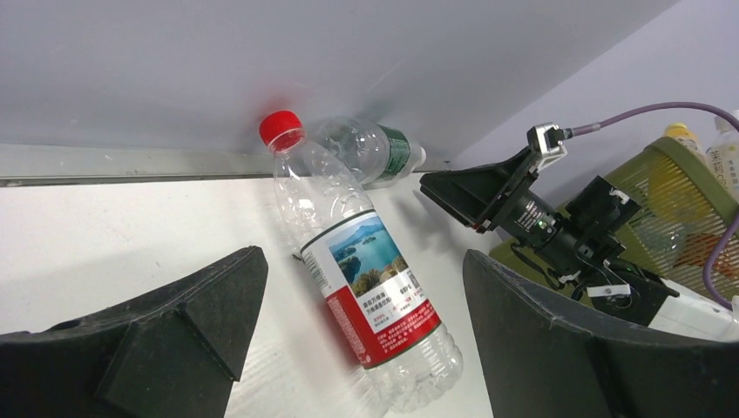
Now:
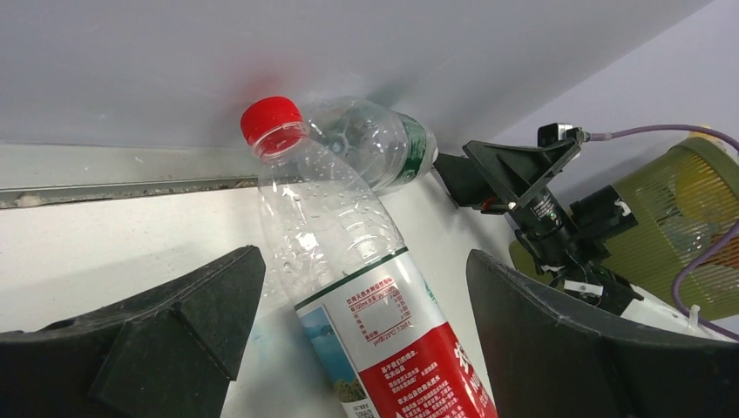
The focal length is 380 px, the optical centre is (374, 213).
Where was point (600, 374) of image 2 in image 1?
on the gripper
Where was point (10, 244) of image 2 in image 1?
out of view
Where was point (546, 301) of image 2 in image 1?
on the gripper
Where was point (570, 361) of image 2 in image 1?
on the gripper
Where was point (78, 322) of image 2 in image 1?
on the gripper
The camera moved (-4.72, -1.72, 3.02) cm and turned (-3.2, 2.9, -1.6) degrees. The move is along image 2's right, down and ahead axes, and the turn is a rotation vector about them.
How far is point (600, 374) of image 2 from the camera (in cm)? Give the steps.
In image 1: it moves with the camera, so can't triangulate
Depth ~ 5.8 cm
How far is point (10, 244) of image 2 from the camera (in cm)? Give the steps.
In image 1: out of view, so can't triangulate
Depth ~ 11.6 cm
